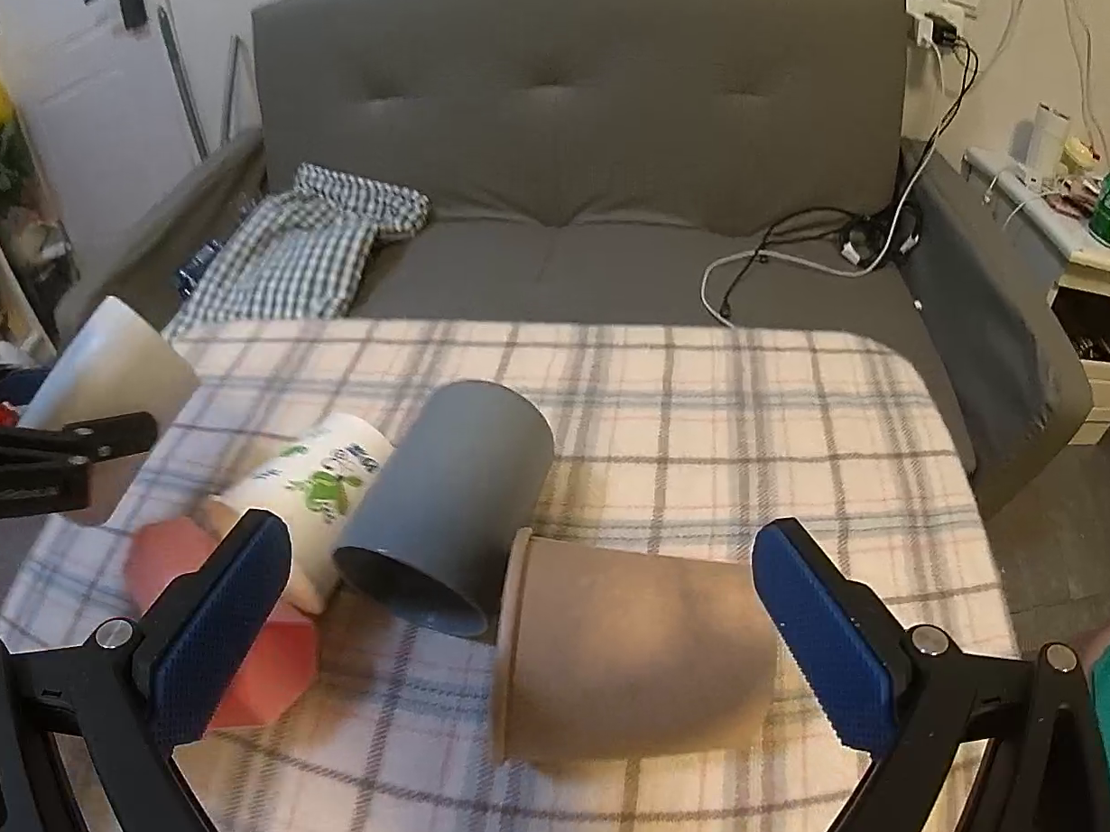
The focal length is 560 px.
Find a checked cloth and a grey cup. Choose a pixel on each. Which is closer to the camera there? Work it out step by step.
Checked cloth: pixel (371, 802), depth ≈ 16.4 cm
Grey cup: pixel (426, 541), depth ≈ 19.1 cm
Compare the depths: 16.4 < 19.1
Closer to the camera: checked cloth
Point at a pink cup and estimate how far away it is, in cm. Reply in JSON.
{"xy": [281, 664], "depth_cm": 18.5}
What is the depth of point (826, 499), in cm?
25.7
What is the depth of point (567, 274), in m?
0.790
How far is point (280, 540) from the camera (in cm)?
10.0
